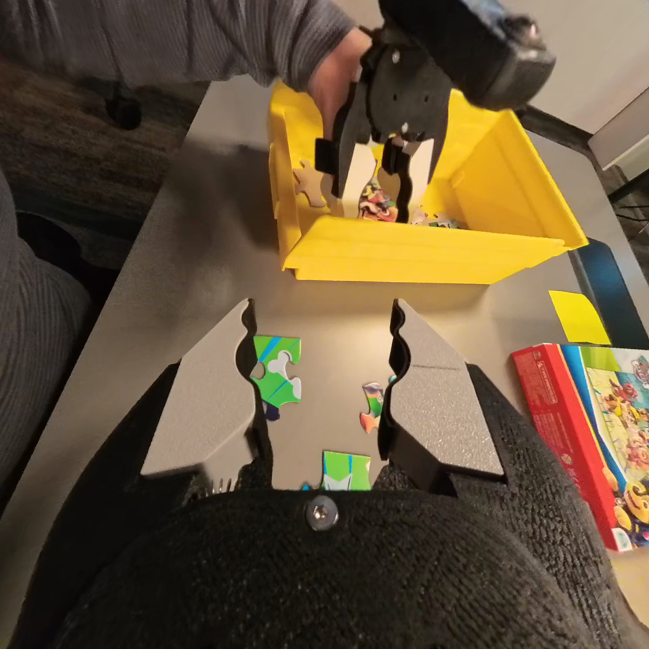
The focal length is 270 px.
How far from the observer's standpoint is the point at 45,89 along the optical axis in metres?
1.084

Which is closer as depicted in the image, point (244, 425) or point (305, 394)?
point (244, 425)

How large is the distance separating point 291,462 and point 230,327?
0.497ft

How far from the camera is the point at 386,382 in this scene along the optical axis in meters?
0.265

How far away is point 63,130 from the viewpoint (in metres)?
1.041

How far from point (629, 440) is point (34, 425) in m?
0.507

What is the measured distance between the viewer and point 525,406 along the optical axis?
11.83 inches

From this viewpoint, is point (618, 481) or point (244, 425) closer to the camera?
point (244, 425)

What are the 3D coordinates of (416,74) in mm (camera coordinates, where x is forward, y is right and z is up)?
(187, 63, 172)

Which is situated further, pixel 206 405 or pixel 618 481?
pixel 618 481

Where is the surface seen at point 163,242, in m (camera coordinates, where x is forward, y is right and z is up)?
(0.254, -0.151, 0.076)

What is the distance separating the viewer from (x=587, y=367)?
0.294 metres

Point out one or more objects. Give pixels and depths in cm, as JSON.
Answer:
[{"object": "table", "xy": [210, 267], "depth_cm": 25.8}, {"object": "box", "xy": [576, 421], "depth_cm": 26.1}, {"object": "bin", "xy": [404, 260], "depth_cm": 25.9}]

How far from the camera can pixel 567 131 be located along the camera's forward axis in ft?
8.179

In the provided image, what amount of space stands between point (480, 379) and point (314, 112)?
347mm

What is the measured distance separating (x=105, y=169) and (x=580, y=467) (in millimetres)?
1501

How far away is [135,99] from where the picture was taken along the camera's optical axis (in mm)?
1100

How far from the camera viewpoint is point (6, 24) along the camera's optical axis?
18.9cm
